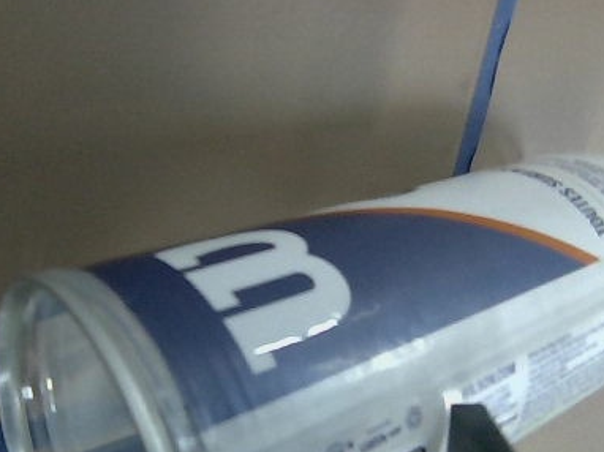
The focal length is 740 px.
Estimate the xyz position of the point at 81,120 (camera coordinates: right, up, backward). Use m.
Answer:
(-0.047, 0.023, -0.158)

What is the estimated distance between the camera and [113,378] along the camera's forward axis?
0.364 ft

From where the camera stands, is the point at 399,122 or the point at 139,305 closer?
the point at 139,305

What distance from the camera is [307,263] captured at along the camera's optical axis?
140mm

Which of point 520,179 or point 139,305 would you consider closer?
point 139,305

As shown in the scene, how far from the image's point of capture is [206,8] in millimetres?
169

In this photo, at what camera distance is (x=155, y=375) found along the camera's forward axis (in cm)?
11.1

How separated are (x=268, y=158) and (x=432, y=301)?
70mm

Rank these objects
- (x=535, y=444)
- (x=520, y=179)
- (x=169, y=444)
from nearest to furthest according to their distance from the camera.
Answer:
1. (x=169, y=444)
2. (x=520, y=179)
3. (x=535, y=444)

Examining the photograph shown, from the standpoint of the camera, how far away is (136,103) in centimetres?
16.5

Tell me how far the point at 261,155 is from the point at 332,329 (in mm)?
75

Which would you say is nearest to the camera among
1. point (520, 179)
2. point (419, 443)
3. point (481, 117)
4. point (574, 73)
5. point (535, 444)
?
point (419, 443)

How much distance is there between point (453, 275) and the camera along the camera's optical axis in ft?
0.49

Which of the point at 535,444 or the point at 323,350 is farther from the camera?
the point at 535,444

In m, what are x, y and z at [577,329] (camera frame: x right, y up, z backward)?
(0.062, -0.023, -0.168)

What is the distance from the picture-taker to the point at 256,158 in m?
0.19

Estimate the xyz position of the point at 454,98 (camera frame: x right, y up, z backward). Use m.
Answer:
(0.048, 0.040, -0.238)

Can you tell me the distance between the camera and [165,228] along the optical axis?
0.18 m

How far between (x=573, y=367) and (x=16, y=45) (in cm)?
14.0

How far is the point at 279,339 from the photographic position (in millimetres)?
124

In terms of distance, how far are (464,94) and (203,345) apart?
0.504 feet

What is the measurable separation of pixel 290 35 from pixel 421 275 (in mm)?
75

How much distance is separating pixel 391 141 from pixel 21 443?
0.437 feet
